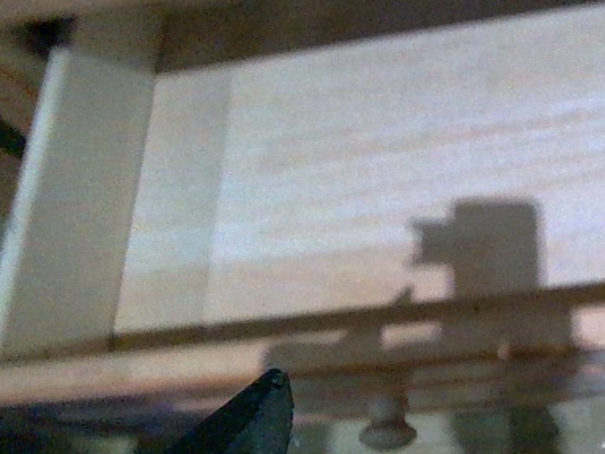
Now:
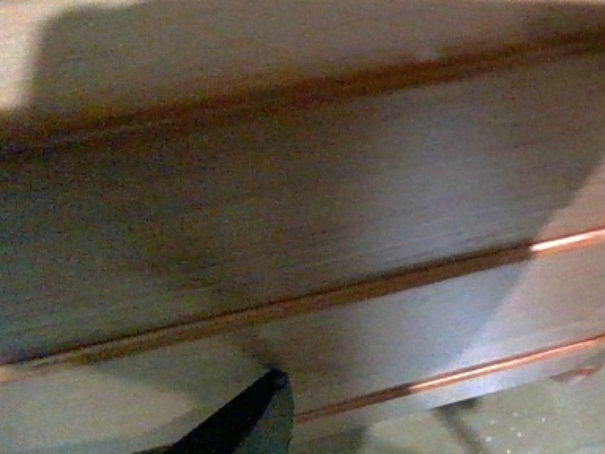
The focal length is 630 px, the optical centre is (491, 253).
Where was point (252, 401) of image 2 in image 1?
on the gripper
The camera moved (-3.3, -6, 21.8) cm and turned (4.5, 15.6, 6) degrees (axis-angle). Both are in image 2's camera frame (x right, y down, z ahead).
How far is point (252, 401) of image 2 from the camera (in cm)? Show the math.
Same point in image 1: it moves with the camera, so can't triangulate
Estimated depth ≈ 8.8 cm
